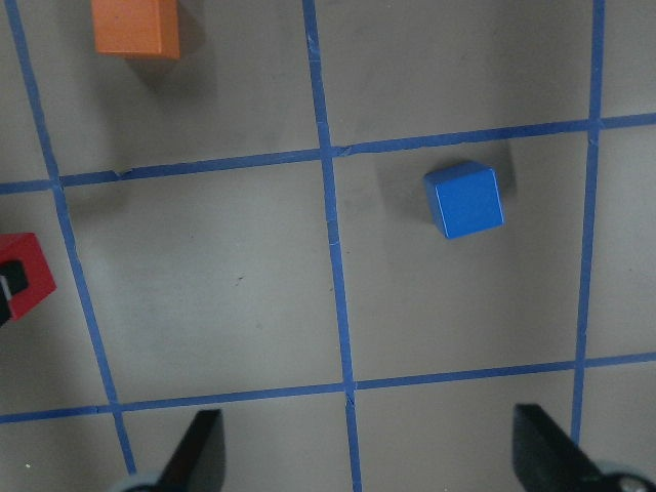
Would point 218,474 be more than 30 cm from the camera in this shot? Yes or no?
no

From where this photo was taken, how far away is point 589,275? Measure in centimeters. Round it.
That's 46 cm.

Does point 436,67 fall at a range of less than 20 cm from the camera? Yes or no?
no

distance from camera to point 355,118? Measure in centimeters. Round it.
I'd estimate 41 cm.

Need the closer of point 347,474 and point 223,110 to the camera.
Point 223,110 is the nearer one.

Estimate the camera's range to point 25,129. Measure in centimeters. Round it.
About 41 cm from the camera.

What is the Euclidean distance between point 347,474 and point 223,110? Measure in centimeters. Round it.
Approximately 40 cm.

